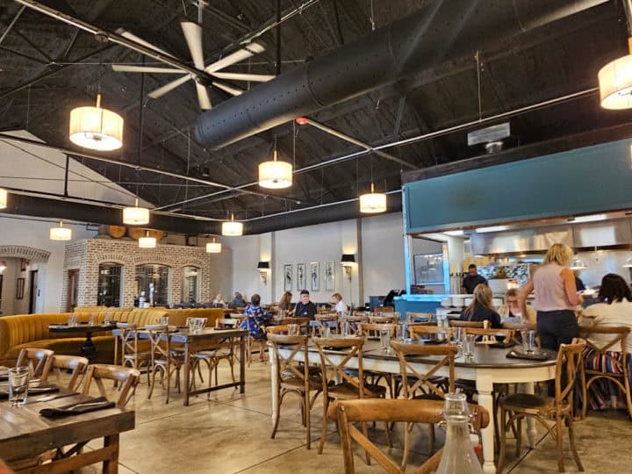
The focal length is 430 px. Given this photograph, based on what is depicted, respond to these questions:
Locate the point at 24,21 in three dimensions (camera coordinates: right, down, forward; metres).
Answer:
(-4.97, -3.67, 7.27)

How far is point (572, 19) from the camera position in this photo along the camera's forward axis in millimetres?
6391

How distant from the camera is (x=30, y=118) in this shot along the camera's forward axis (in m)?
12.2

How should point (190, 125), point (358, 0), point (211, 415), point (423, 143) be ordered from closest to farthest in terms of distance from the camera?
point (211, 415) < point (358, 0) < point (423, 143) < point (190, 125)

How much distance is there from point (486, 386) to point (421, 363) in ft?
1.57

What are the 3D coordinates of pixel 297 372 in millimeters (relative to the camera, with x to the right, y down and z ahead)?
(-165, 1187, 3742)

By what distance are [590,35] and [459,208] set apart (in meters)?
3.38

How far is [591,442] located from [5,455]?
4.02 m

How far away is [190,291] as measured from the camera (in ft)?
56.3

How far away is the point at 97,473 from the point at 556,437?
115 inches

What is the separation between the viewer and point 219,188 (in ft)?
45.9

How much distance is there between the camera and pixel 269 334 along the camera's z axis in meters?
3.96

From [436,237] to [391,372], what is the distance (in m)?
6.11

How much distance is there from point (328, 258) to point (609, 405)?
10.8 m

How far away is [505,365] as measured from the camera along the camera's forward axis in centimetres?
280

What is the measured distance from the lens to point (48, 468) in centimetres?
165

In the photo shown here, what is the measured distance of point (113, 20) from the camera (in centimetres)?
860

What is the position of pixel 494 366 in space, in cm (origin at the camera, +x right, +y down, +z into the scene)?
(117, 85, 281)

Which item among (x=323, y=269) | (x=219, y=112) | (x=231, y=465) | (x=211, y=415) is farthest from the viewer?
(x=323, y=269)

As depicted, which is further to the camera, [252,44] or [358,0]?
[358,0]

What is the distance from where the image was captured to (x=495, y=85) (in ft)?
26.0

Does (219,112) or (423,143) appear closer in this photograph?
(219,112)
